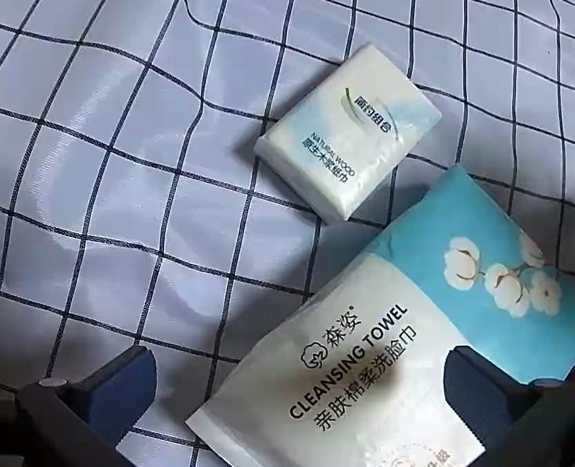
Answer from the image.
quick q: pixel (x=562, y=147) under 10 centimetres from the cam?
nope
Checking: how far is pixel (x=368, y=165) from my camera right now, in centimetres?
22.1 centimetres from the camera.
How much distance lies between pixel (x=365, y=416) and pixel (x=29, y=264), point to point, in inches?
My estimate is 5.9 inches.
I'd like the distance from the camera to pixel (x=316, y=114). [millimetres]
That's 220 millimetres.
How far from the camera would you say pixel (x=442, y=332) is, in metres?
It's roughly 0.180 metres from the lens.
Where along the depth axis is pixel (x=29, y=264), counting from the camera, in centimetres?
About 20.2 centimetres.
